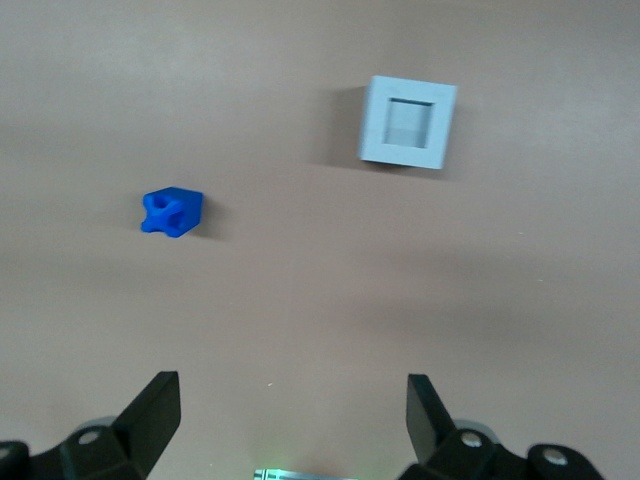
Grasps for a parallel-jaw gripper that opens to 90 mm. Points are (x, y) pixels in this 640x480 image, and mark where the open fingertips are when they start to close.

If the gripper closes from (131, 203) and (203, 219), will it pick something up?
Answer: Yes

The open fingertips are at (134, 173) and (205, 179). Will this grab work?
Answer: No

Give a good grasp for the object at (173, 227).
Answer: [[163, 246], [172, 177]]

